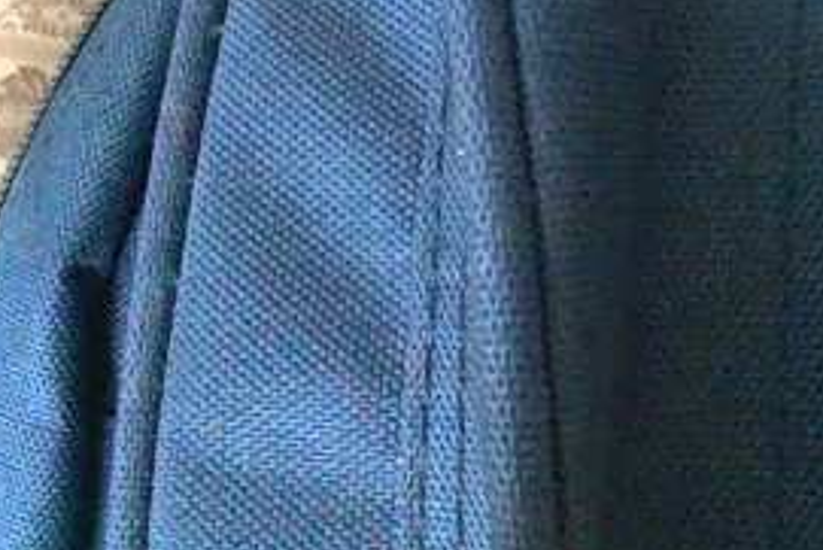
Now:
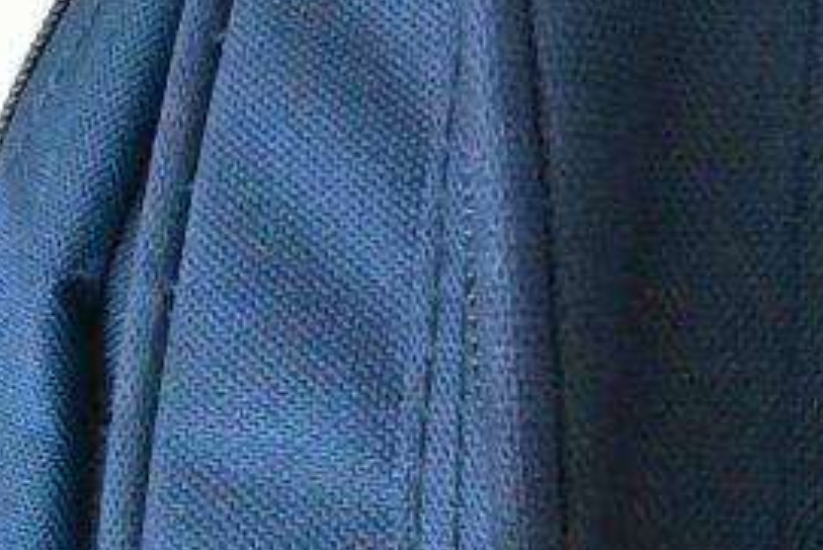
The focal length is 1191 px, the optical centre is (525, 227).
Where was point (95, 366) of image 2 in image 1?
moved
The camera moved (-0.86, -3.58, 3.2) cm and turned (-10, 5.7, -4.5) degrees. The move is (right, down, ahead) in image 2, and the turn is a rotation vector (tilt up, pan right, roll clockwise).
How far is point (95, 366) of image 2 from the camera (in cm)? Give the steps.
Match in image 1: it moved, so can't triangulate
Depth ~ 12.7 cm
